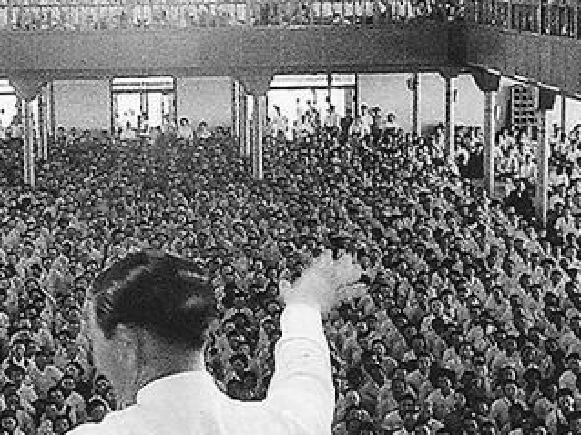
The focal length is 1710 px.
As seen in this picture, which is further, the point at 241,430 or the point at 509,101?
the point at 509,101

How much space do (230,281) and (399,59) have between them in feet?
40.0

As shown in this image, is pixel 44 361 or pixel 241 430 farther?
pixel 44 361

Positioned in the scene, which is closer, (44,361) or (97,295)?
(97,295)

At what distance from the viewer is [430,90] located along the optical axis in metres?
46.5

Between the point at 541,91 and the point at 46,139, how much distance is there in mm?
14476

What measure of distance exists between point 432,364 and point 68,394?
378cm

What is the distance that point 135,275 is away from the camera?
3593 millimetres

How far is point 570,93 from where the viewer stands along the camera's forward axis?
26.0 meters

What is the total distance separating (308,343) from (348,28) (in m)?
29.7

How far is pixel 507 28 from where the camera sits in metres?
30.0

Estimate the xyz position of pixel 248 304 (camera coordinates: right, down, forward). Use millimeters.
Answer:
(-512, 1068, 20994)

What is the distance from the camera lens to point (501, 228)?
88.0ft

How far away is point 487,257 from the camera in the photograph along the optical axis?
2429 centimetres

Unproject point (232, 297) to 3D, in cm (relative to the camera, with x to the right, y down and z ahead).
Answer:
(-72, 99, 2120)

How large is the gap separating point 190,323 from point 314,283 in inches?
23.2

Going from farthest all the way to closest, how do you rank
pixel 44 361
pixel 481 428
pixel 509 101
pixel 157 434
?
pixel 509 101, pixel 44 361, pixel 481 428, pixel 157 434

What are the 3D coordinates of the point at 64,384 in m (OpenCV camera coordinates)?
(-2.15, 1.60, 16.24)

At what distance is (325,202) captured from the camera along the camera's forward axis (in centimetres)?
2985

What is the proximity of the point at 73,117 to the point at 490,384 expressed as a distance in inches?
1192

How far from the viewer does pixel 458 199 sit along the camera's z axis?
3095 cm

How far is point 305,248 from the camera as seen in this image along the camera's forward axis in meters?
24.9

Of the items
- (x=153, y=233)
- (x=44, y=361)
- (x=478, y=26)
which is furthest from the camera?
(x=478, y=26)
